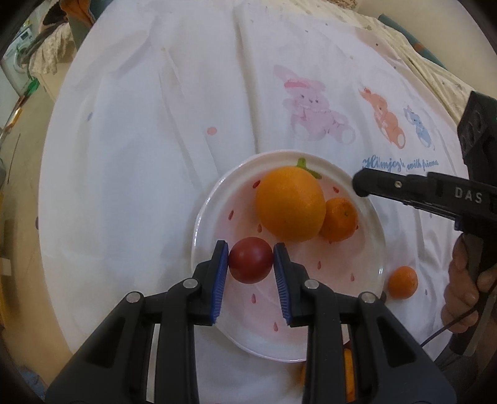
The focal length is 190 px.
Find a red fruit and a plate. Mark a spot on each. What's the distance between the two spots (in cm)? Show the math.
Red fruit: at (250, 260), depth ≈ 11.0 cm
Plate: at (365, 202), depth ≈ 18.8 cm
Offset in the image plane ≈ 13.5 cm
Depth offset = 18.8 − 11.0 = 7.8 cm
Straight-line distance = √(offset in the image plane² + depth offset²) = √(13.5² + 7.8²) = 15.6 cm
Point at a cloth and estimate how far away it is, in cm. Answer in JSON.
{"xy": [155, 155], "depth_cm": 16.1}
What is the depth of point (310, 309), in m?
0.07
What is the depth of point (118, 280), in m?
0.11
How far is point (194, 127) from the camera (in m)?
0.18
